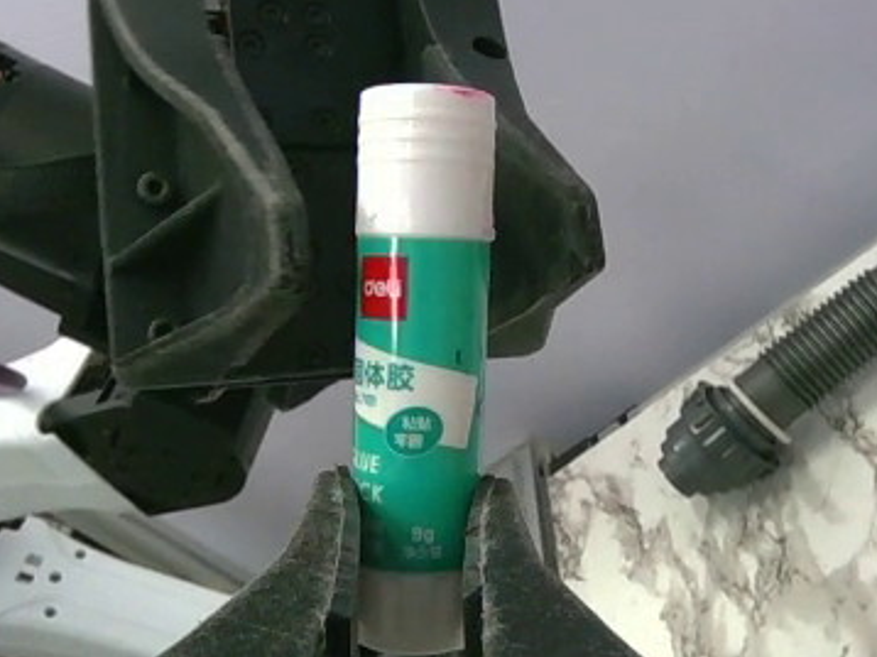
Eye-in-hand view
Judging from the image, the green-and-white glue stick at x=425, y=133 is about 8.0 centimeters long.
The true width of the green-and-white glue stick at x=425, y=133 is 1.8 centimeters.
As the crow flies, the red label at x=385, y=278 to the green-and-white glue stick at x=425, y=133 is 2.1 centimeters.
